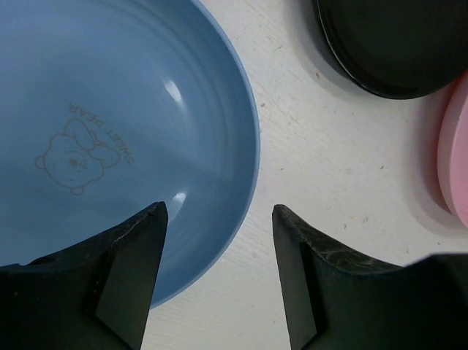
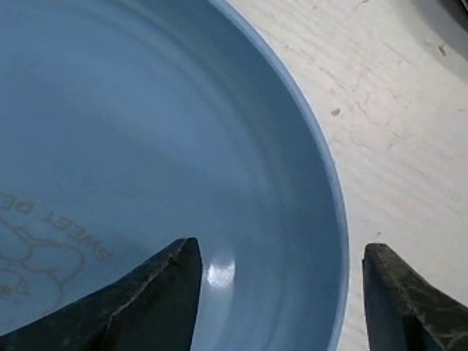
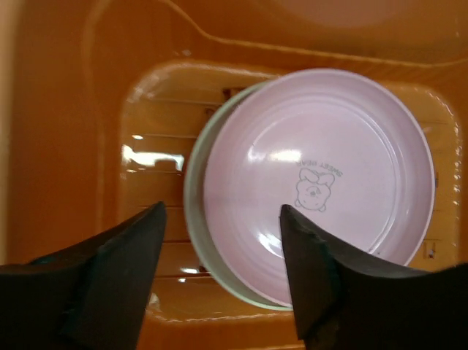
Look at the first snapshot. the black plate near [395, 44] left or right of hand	Right.
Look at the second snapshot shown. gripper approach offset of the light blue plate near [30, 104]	0.035 m.
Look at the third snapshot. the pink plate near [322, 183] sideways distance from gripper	Right: 0.076 m.
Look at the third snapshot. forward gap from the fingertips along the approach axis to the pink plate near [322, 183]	0.060 m.
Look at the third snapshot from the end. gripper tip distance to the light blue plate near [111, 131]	0.076 m.
